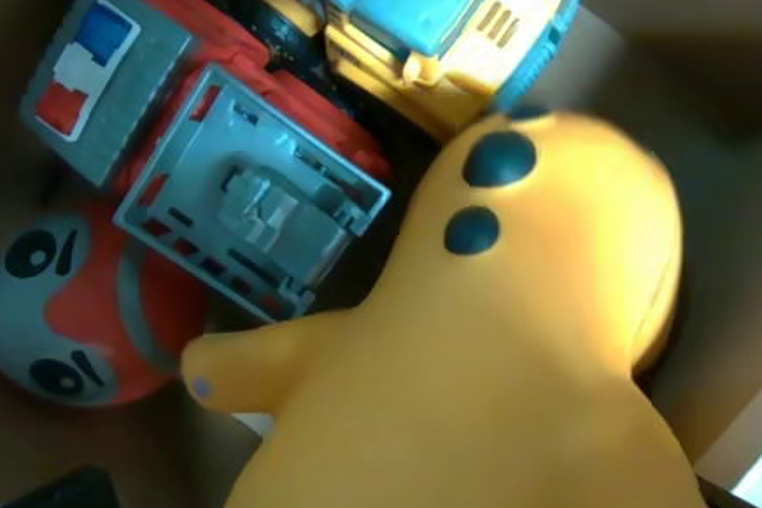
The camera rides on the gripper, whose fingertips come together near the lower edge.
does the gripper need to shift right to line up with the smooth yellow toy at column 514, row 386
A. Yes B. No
A.
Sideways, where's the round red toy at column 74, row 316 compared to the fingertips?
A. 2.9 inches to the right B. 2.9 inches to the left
B.
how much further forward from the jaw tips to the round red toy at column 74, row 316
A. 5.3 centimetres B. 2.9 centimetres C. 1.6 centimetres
A.
